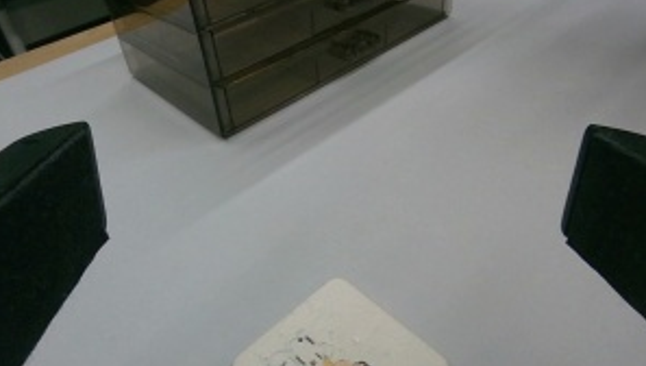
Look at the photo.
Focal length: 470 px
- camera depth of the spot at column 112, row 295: 8.2 in
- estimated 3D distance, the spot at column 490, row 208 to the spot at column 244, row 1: 6.7 in
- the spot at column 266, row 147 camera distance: 11.1 in
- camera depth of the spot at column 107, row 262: 8.7 in
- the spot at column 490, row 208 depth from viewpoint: 9.2 in
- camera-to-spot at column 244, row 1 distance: 10.1 in
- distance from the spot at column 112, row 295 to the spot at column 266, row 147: 4.7 in
